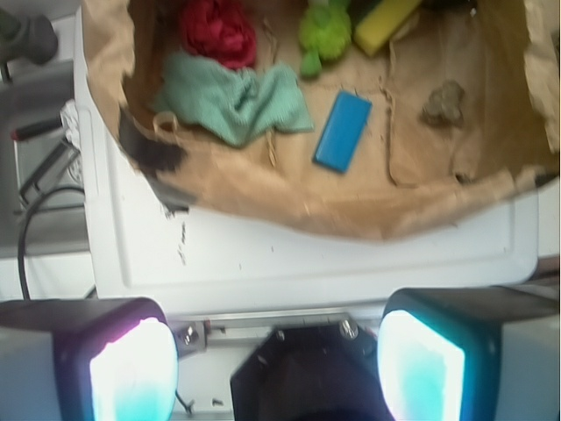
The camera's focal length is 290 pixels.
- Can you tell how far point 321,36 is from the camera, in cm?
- Its depth is about 23.0 cm.
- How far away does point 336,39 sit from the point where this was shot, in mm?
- About 229 mm from the camera.
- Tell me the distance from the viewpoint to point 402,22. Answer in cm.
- 22.1 cm, roughly.
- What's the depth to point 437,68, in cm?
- Around 24.5 cm.
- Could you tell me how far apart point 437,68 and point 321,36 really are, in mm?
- Close to 110 mm.
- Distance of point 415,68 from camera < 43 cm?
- Yes.
